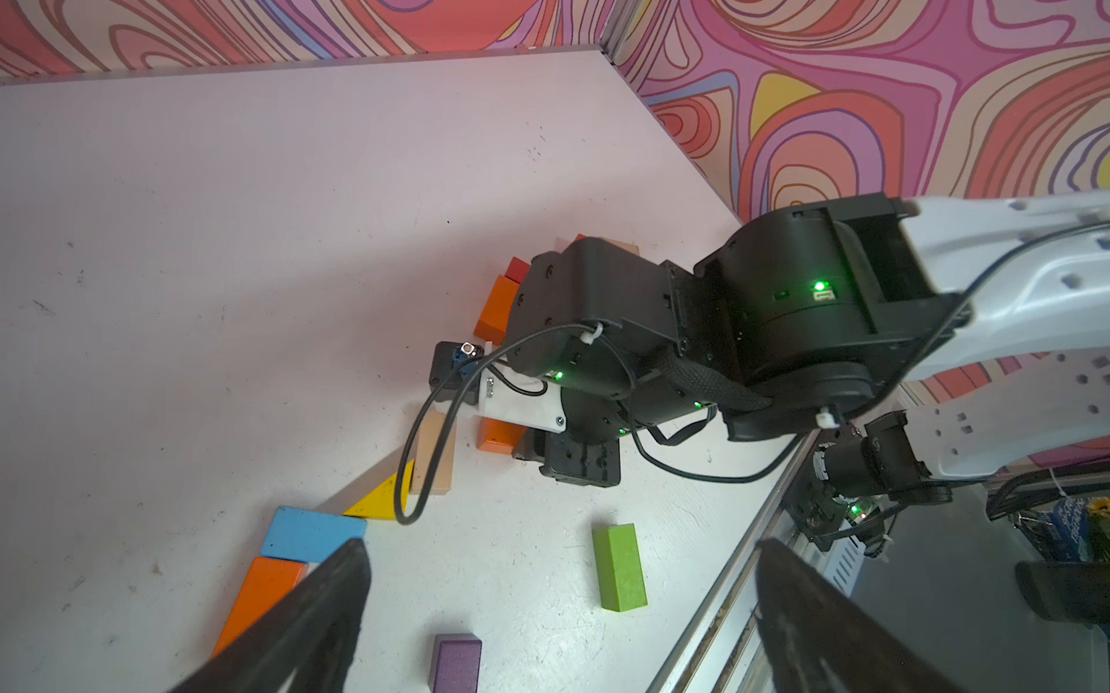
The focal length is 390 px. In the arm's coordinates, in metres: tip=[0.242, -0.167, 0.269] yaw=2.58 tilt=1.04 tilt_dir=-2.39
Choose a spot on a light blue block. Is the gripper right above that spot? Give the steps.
Light blue block: at (306, 535)
Going straight down, the gripper lands at: (428, 571)
Gap right in the picture ≈ -0.085 m
Gap up in the picture ≈ 0.019 m
Picture right, in the arm's axes = (cos(yaw), sin(yaw)) = (cos(2.58), sin(2.58)) = (-0.846, 0.533)
Picture up, in the arm's axes = (-sin(yaw), cos(yaw)) = (-0.533, -0.846)
Move = gap right × picture right + gap up × picture up = -0.085 × (-0.846, 0.533) + 0.019 × (-0.533, -0.846) = (0.062, -0.061) m
New position = tip + move = (0.242, -0.167) + (0.062, -0.061) = (0.304, -0.228) m
Distance to move = √(0.062² + (-0.061)²) = 0.087 m
Lined up (within 0.02 m)? 0.087 ≥ 0.02, so no
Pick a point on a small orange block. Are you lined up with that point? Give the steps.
Small orange block: at (491, 325)
Going straight down, the gripper lands at: (428, 571)
Gap right in the picture ≈ 0.026 m
Gap up in the picture ≈ 0.197 m
Picture right, in the arm's axes = (cos(yaw), sin(yaw)) = (cos(2.58), sin(2.58)) = (-0.846, 0.533)
Picture up, in the arm's axes = (-sin(yaw), cos(yaw)) = (-0.533, -0.846)
Move = gap right × picture right + gap up × picture up = 0.026 × (-0.846, 0.533) + 0.197 × (-0.533, -0.846) = (-0.127, -0.153) m
New position = tip + move = (0.242, -0.167) + (-0.127, -0.153) = (0.115, -0.320) m
Distance to move = √((-0.127)² + (-0.153)²) = 0.199 m
Lined up (within 0.02 m)? 0.199 ≥ 0.02, so no
